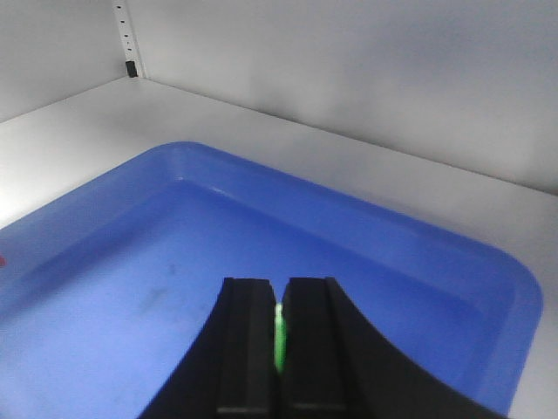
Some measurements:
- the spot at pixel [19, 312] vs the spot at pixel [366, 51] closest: the spot at pixel [19, 312]
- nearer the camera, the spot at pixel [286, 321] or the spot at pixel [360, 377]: the spot at pixel [360, 377]
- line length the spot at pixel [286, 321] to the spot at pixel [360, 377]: 3 centimetres
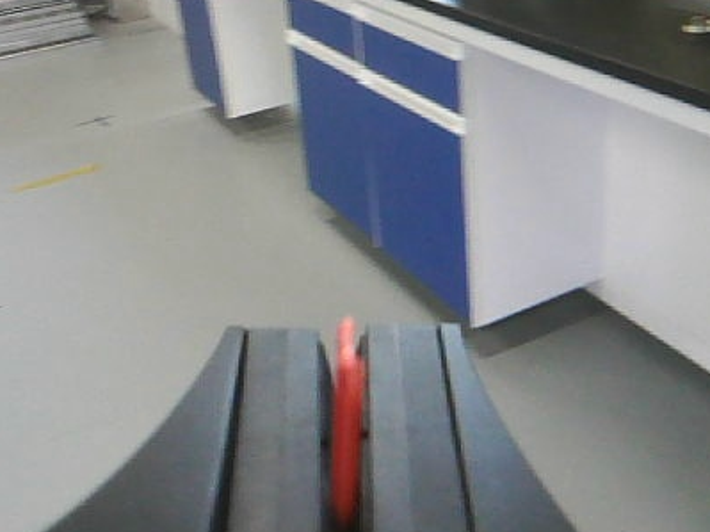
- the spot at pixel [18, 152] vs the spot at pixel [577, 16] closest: the spot at pixel [577, 16]
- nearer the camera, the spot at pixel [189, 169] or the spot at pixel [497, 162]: the spot at pixel [497, 162]
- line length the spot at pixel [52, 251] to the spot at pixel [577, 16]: 160 centimetres
